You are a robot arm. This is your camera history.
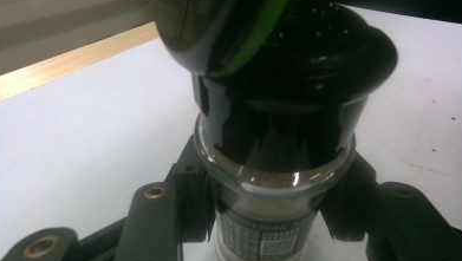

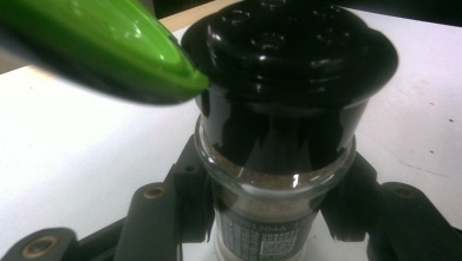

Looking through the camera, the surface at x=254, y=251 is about 7.3 cm away.
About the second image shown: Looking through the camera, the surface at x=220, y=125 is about 5.2 cm away.
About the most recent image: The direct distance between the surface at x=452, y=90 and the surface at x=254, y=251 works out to 25.2 cm.
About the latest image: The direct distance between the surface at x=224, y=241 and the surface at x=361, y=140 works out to 13.6 cm.
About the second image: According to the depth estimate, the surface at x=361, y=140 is 17.7 cm from the camera.
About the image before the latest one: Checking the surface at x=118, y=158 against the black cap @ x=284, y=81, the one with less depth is the black cap @ x=284, y=81.
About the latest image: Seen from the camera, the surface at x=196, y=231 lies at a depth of 7.1 cm.
